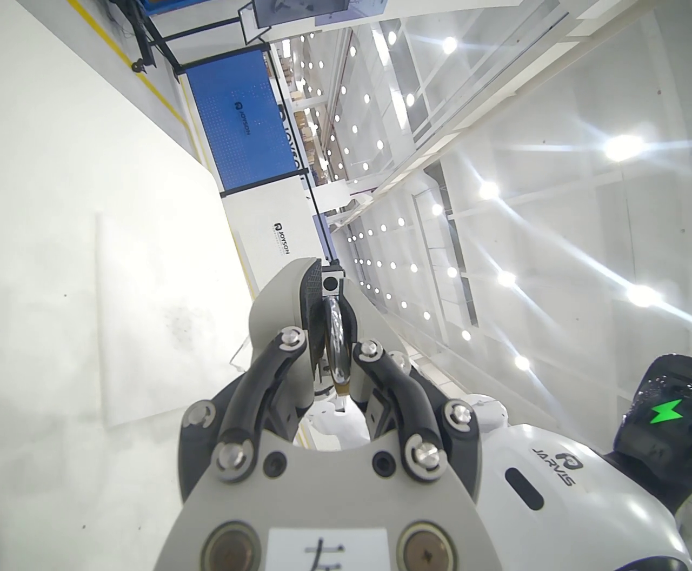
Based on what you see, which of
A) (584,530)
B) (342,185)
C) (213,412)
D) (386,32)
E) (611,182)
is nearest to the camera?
(213,412)

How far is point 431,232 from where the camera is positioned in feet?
18.197

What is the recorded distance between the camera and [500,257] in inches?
166.02

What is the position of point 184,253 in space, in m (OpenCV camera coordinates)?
(-0.245, -0.051, 0.408)

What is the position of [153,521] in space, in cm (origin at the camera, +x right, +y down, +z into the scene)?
(-15.8, 20.5, 20.4)

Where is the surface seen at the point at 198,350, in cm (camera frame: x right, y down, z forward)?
(-19.9, 9.3, 36.7)

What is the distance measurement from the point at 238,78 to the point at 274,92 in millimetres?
466

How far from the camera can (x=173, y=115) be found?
250.2 cm

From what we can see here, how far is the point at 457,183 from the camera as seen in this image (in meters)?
4.569

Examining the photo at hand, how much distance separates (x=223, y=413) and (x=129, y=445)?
217 mm

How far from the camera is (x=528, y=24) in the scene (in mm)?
2502

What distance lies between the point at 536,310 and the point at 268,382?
495.2cm

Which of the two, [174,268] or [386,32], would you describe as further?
[386,32]

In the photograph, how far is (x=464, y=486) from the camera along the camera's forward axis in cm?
6.1

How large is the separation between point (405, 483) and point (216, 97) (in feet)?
13.311

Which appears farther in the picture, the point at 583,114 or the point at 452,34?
the point at 452,34

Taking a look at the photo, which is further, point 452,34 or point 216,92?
point 452,34

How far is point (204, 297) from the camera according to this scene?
0.437 m

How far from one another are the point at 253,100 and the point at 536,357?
560.9 centimetres

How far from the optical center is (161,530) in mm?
210

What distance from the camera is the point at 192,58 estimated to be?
282.9 centimetres

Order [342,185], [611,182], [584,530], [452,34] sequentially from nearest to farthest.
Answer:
[584,530]
[611,182]
[452,34]
[342,185]

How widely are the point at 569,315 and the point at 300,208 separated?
3.993 meters
